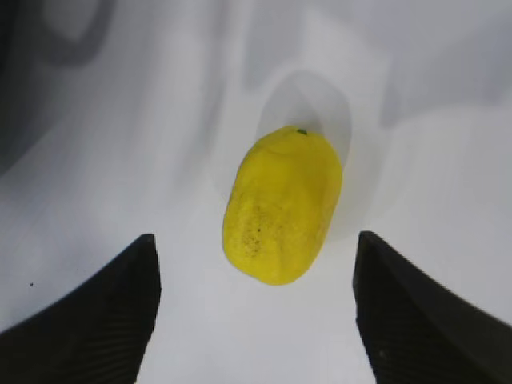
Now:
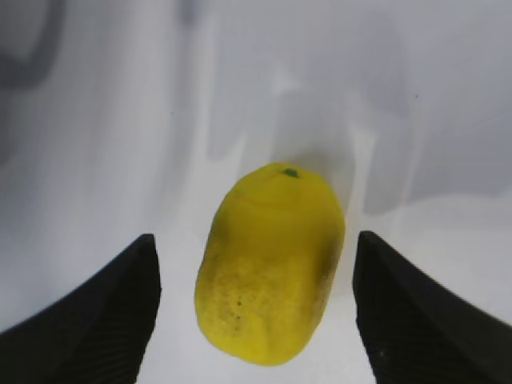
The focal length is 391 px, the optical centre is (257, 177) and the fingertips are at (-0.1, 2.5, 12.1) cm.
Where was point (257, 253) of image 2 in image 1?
[275, 190]
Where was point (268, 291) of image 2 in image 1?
[282, 219]
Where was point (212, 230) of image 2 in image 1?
[238, 176]
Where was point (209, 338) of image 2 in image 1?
[232, 261]
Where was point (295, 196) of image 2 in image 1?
[305, 148]
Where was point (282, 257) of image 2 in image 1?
[294, 193]
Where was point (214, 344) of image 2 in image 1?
[236, 266]
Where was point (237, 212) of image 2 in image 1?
[259, 159]
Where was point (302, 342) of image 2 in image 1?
[306, 263]
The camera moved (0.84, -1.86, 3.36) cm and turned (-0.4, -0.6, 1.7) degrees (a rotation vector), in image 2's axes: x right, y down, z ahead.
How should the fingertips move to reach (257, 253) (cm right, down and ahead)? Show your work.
In image 1: (275, 190)
Lens distortion: small
With the camera's turn undone = (275, 190) rotated by (0.4, 0.6, -1.7) degrees = (279, 187)
Parallax in y = 187 - 253 = -66 px
Pixels from centre = 187 - 177 = 10 px
Depth = (focal length · move down - pixels from centre · move ahead) / parallax = (391 · (-1.86) - 10 · 3.36) / (-66) = (-727.26 - 33.6) / (-66) = -760.86 / (-66) = 11.5 cm
Right of the camera = (x - centre x) · depth / focal length = (257 - 257) · 11.5 / 391 = 0.0 cm
Down from the camera = (y - centre y) · depth / focal length = (253 - 177) · 11.5 / 391 = 2.2 cm
Offset = (right, down, depth) - fingertips = (0.0, 2.2, 11.5) - (-0.1, 2.5, 12.1) = (0.1, -0.3, -0.6) cm
Between the fingers? yes
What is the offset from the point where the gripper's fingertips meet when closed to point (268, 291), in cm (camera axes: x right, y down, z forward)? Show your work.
In image 1: (282, 219)
Lens distortion: small
With the camera's turn undone = (282, 219) rotated by (0.4, 0.6, -1.7) degrees = (287, 215)
Parallax in y = 215 - 291 = -76 px
Pixels from centre = 215 - 177 = 38 px
Depth = (focal length · move down - pixels from centre · move ahead) / parallax = (391 · (-1.86) - 38 · 3.36) / (-76) = (-727.26 - 127.68) / (-76) = -854.94 / (-76) = 11.2 cm
Right of the camera = (x - centre x) · depth / focal length = (268 - 257) · 11.2 / 391 = 0.3 cm
Down from the camera = (y - centre y) · depth / focal length = (291 - 177) · 11.2 / 391 = 3.3 cm
Offset = (right, down, depth) - fingertips = (0.3, 3.3, 11.2) - (-0.1, 2.5, 12.1) = (0.4, 0.8, -0.9) cm
Between the fingers? yes
